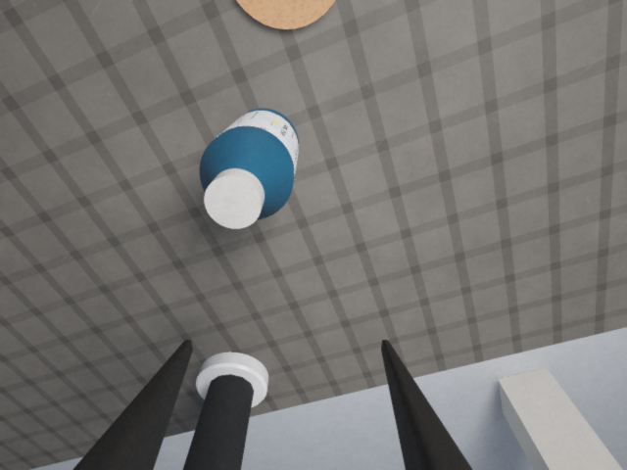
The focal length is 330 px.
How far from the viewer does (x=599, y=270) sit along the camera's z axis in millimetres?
361

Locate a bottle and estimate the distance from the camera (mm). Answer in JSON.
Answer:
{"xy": [250, 168], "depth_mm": 186}

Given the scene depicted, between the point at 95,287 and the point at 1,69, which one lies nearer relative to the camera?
the point at 1,69

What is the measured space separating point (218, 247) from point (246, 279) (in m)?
0.05

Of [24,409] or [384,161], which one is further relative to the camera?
[24,409]

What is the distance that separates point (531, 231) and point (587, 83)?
137 mm

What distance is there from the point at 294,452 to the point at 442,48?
2.42 metres

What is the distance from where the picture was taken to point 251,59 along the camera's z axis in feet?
0.87

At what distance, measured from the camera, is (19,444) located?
1.676 feet

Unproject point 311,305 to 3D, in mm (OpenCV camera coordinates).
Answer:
(-3, 82, 383)

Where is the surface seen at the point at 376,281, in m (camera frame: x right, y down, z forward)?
(0.070, 0.051, 0.367)

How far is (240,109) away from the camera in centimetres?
28.2

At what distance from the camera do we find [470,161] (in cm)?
30.4

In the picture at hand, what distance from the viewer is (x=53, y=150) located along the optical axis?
0.30 meters

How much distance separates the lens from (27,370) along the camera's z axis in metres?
0.43

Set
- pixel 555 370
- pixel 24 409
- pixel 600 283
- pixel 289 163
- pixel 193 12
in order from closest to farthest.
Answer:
pixel 289 163 → pixel 193 12 → pixel 600 283 → pixel 24 409 → pixel 555 370

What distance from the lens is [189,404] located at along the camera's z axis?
467 millimetres

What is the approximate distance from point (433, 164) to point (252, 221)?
0.20 meters
